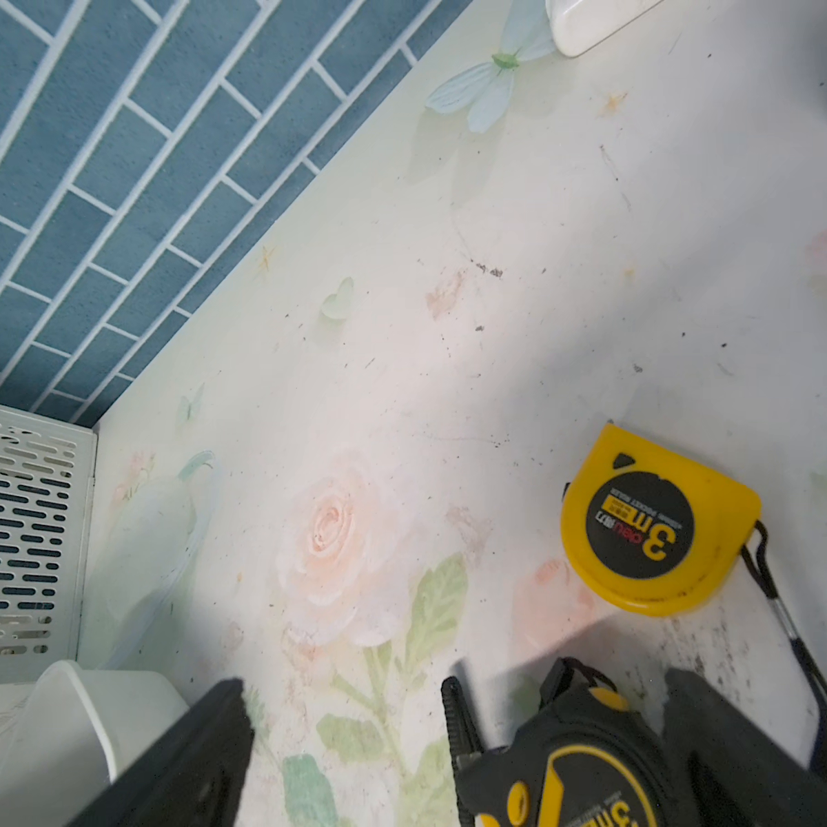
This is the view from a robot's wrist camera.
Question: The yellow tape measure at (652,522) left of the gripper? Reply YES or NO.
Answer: NO

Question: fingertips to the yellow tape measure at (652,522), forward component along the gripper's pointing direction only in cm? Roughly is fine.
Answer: 7 cm

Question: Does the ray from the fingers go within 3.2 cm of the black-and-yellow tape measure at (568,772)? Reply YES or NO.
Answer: NO

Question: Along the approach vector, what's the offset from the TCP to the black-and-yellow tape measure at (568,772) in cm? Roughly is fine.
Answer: 2 cm

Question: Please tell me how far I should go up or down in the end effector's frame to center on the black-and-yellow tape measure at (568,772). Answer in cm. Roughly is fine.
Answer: 7 cm down

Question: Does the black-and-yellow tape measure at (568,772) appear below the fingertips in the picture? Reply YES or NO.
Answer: YES

